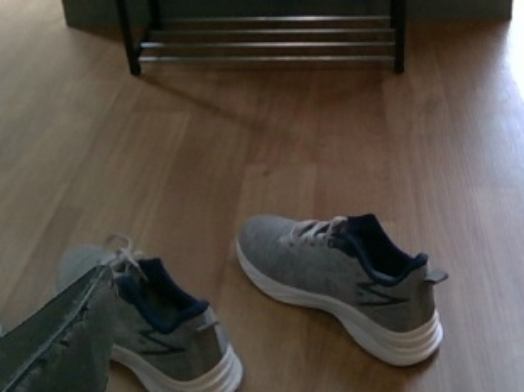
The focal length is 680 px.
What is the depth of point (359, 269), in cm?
66.7
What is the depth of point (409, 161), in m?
0.993
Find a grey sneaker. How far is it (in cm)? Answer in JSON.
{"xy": [338, 266], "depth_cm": 68.3}
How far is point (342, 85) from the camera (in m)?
1.191
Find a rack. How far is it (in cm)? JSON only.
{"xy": [169, 43], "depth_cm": 133.4}
